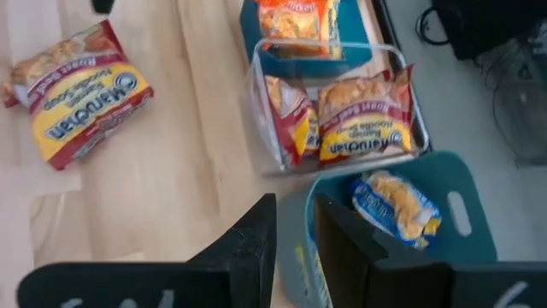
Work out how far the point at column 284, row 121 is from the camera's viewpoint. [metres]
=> 0.321 metres.
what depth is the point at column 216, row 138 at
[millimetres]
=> 364 millimetres.
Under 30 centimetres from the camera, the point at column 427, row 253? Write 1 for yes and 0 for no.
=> 0
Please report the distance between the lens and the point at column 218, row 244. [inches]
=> 2.6 inches.
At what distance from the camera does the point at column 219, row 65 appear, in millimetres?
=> 390 millimetres.
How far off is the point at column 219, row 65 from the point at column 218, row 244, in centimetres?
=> 36.1 centimetres.
